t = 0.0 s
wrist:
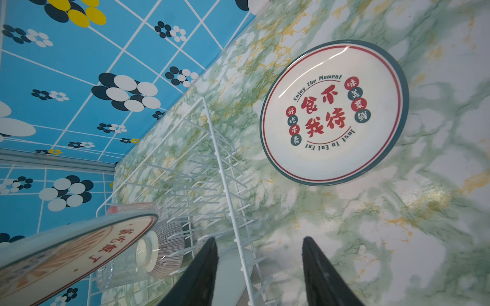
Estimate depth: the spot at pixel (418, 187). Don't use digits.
Nineteen centimetres.
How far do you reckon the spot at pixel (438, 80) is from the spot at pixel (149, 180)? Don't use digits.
Seventy-one centimetres.
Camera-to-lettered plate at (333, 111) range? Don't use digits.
Twenty-four centimetres.
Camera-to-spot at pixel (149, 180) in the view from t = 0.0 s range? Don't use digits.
Fifty-seven centimetres.
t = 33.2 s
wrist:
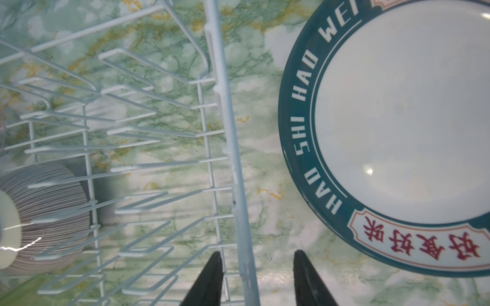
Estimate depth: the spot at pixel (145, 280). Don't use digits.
Twenty-three centimetres.
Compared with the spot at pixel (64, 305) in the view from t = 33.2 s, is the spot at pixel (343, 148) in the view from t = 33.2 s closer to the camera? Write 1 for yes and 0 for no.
1
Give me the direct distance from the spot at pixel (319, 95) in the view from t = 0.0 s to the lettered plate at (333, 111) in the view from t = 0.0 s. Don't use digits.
Three centimetres.
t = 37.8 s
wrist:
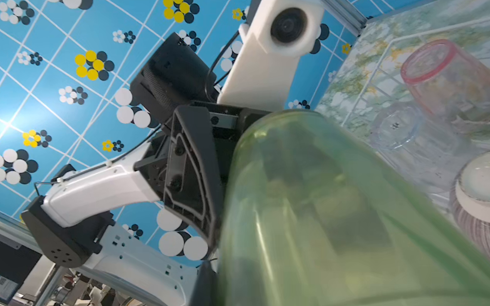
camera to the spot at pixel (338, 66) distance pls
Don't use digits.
Eighty-four centimetres.
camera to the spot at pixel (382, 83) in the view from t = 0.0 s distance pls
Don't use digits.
Twenty centimetres.
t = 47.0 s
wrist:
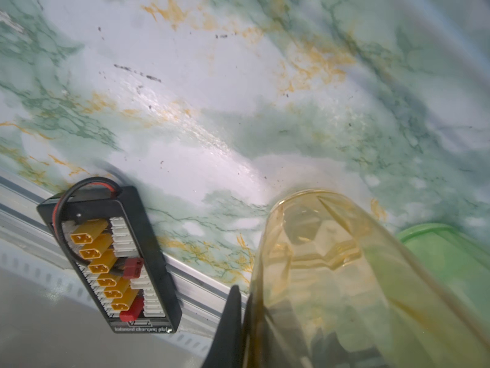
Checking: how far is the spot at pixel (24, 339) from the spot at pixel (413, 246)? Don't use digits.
Forty-seven centimetres.
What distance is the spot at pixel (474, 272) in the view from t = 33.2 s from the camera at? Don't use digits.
Eleven centimetres.
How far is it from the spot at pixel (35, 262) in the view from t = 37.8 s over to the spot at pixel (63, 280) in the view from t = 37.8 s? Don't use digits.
Eleven centimetres.
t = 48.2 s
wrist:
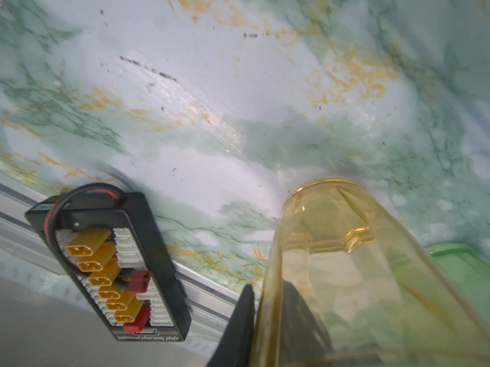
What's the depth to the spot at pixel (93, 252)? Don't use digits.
Fourteen centimetres.
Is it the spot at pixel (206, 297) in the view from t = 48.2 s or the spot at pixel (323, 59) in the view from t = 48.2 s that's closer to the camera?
The spot at pixel (323, 59) in the view from t = 48.2 s.
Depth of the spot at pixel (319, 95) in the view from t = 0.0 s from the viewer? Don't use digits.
Twenty-six centimetres.
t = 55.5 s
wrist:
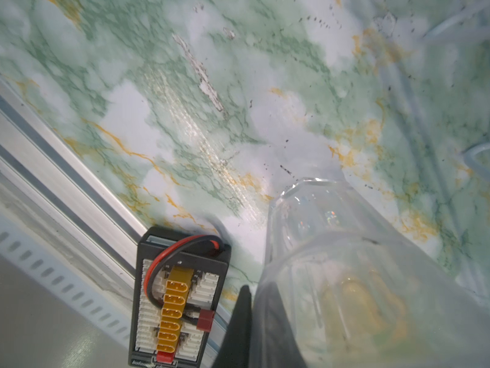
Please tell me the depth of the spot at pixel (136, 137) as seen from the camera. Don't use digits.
Fourteen centimetres.
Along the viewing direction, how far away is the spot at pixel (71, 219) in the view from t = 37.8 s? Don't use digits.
Thirty-five centimetres.
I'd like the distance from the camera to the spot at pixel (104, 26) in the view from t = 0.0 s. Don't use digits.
Thirty-nine centimetres.
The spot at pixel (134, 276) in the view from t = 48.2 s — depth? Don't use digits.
Fifteen centimetres.
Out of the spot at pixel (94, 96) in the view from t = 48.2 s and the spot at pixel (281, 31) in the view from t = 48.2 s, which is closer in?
The spot at pixel (281, 31) in the view from t = 48.2 s.
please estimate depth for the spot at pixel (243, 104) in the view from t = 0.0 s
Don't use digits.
Thirty-eight centimetres.
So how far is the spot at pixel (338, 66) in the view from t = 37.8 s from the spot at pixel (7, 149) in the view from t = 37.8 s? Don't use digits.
One hundred centimetres.
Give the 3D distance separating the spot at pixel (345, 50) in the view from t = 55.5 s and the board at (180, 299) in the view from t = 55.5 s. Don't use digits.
Nineteen centimetres.
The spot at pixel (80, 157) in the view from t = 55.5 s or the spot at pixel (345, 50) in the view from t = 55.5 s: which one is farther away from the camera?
The spot at pixel (80, 157) in the view from t = 55.5 s.
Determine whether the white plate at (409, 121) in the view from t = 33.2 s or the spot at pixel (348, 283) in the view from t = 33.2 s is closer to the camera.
The white plate at (409, 121) in the view from t = 33.2 s.
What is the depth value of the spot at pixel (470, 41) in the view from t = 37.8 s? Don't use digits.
Forty-five centimetres.
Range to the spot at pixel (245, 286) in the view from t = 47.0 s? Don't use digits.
Twenty centimetres.
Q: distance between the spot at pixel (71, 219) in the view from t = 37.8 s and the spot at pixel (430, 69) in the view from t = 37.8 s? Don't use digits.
Fifty-one centimetres.
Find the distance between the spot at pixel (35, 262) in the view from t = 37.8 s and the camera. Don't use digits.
Eighty centimetres.
